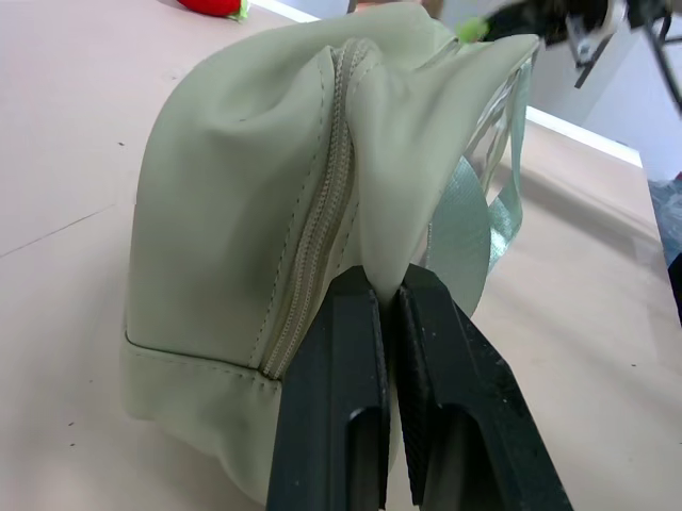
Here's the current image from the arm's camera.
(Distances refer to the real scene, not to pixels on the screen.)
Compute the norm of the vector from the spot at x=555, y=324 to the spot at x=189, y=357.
9.9 in
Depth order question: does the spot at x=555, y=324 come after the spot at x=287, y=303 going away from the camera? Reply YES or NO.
YES
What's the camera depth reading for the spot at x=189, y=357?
4.4 in
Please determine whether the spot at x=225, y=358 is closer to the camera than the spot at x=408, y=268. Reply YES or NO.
NO
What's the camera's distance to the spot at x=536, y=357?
9.9 in
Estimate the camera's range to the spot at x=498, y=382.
2.5 in
